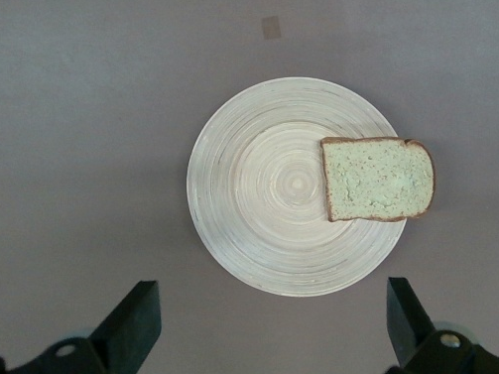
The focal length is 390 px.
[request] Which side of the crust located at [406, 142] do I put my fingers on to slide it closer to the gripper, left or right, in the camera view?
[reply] right
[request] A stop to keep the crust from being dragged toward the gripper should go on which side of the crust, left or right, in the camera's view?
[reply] left
